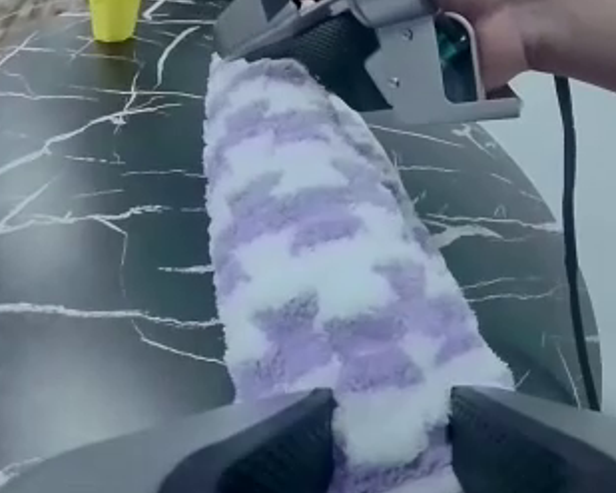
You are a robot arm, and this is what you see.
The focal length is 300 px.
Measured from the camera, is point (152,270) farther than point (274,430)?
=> yes
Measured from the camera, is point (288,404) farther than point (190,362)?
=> no
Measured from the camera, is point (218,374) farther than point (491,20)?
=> yes
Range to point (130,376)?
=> 13.6 cm
